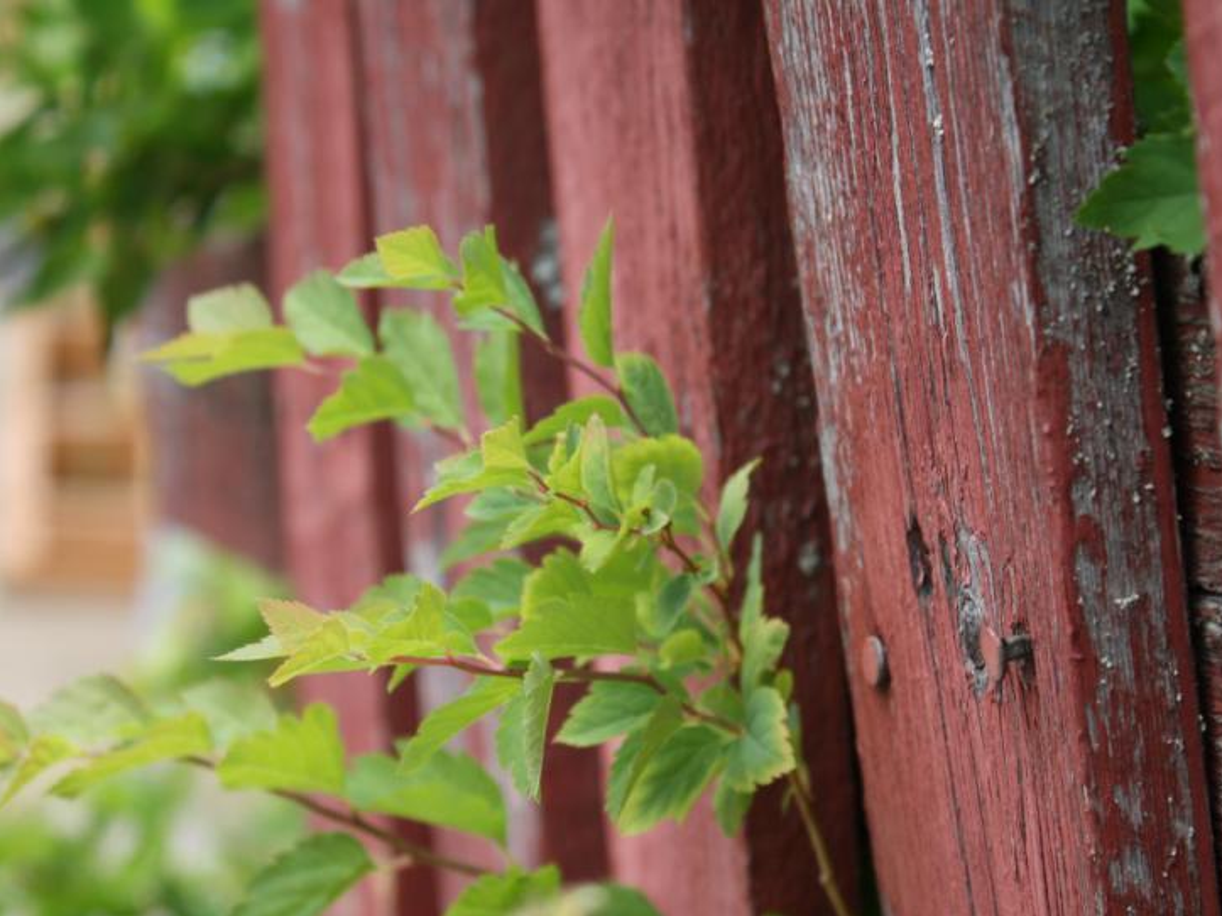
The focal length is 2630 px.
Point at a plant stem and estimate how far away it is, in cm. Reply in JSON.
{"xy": [365, 827], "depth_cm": 53.7}
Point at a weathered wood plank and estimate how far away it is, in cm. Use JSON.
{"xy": [1214, 624], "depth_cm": 44.6}
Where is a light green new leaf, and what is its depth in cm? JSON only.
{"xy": [281, 906], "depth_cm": 51.9}
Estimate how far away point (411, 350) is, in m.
0.53
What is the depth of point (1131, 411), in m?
0.45
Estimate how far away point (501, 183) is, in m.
0.68
